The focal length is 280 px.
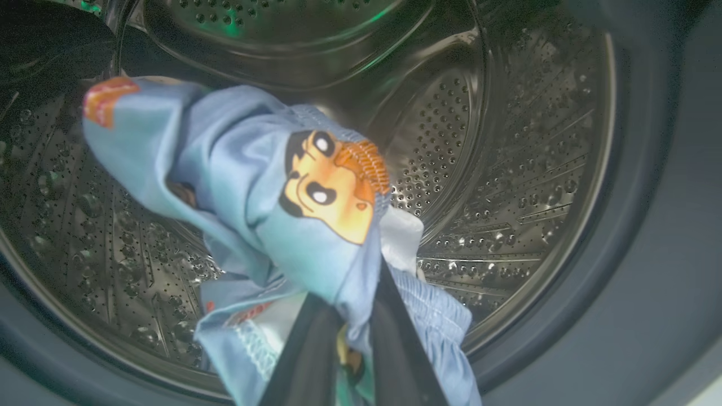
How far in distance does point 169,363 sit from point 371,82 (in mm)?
366

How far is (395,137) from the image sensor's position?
392 mm

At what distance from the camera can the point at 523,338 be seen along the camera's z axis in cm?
16.9

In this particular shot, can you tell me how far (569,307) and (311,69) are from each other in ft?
1.17

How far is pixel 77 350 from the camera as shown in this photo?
151 mm

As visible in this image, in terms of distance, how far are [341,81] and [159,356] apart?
34.7 centimetres

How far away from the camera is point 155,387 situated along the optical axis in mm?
177

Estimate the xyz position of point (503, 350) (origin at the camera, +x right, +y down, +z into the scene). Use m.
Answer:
(0.092, 0.087, 0.177)

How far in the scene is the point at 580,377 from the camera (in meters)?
0.14

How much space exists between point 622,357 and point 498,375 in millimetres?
73

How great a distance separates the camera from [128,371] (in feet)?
0.56

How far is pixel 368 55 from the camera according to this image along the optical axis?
0.34 metres

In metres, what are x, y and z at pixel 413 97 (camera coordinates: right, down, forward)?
(0.069, -0.163, 0.372)

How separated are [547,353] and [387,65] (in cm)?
34.7

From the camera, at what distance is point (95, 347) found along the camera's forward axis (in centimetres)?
16.2

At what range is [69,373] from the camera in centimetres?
14.0

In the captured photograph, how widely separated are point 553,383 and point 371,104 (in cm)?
34.8

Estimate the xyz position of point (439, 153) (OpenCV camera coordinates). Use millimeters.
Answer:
(109, -91, 392)
